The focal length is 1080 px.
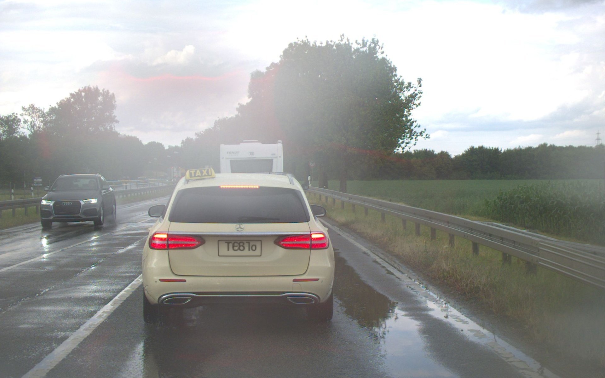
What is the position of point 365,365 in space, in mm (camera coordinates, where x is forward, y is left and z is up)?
(8426, -509, -1402)

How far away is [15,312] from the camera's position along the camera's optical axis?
1168 cm

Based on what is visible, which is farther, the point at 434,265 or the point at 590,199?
the point at 590,199

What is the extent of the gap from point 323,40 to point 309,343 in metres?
69.6

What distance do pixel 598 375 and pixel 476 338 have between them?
6.26 feet

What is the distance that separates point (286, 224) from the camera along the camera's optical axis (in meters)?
9.64

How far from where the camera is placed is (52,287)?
1457cm

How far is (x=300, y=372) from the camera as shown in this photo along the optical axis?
8.32 meters

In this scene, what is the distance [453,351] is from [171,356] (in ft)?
7.92

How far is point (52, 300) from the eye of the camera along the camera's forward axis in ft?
42.0

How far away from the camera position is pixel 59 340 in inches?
377

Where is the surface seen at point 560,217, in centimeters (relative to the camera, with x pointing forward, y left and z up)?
(3980, -958, -117)

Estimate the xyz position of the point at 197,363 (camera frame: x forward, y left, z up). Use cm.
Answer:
(926, 89, -152)

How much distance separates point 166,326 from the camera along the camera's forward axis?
9.97m

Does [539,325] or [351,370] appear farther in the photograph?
[539,325]

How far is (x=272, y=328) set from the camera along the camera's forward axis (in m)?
9.59

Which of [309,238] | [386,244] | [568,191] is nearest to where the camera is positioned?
[309,238]

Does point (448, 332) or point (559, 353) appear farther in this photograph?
point (448, 332)

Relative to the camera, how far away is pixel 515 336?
9.89 m

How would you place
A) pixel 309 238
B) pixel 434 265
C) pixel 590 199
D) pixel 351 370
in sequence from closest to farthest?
pixel 351 370
pixel 309 238
pixel 434 265
pixel 590 199

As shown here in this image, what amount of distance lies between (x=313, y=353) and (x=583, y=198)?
2838cm

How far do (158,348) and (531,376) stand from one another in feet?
10.2

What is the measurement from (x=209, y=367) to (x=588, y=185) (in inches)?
1336
